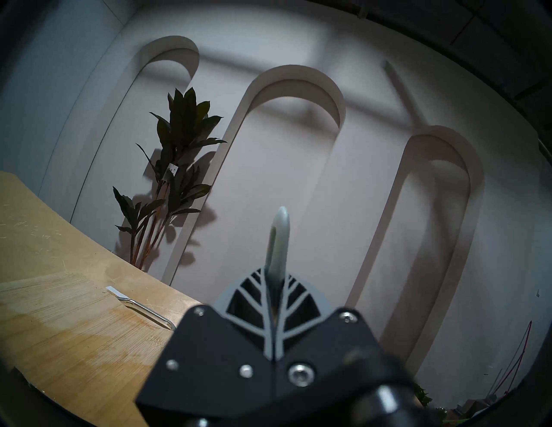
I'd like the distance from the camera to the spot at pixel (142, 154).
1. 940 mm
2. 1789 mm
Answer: 2. 1789 mm
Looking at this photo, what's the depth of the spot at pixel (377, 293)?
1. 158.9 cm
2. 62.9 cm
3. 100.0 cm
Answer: 1. 158.9 cm
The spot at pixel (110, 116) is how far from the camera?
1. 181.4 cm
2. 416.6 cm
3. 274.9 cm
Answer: 1. 181.4 cm
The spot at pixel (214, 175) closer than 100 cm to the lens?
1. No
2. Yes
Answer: 1. No
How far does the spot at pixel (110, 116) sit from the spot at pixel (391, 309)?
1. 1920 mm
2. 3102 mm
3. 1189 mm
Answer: 2. 3102 mm
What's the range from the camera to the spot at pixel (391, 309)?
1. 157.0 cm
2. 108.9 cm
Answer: 1. 157.0 cm
